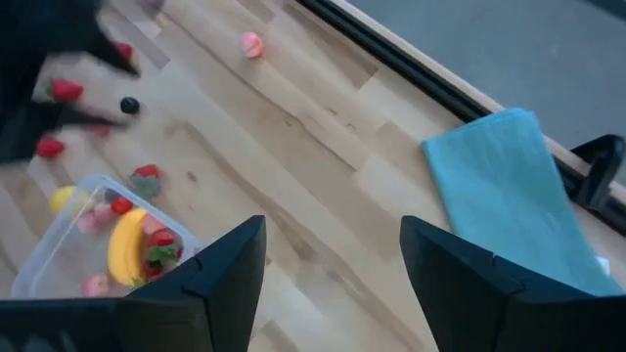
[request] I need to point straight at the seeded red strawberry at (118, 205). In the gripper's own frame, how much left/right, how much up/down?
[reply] Left by 25.9 cm, then down by 12.6 cm.
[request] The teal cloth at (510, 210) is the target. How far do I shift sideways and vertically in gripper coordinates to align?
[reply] Right by 20.2 cm, then down by 10.0 cm.
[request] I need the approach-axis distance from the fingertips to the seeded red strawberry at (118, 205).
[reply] 27.1 cm.
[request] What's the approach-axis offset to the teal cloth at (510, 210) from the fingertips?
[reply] 20.8 cm.
